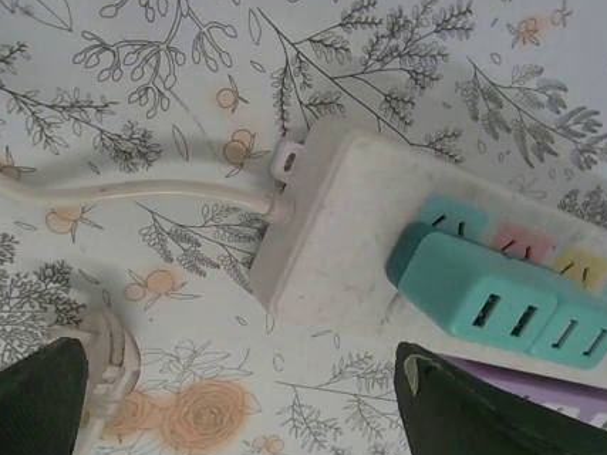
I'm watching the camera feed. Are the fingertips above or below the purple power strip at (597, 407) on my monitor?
Above

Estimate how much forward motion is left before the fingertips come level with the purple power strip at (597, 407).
0.069m

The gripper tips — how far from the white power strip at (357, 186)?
0.084m

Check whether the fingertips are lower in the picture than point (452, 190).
Yes

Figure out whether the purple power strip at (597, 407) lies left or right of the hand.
Right

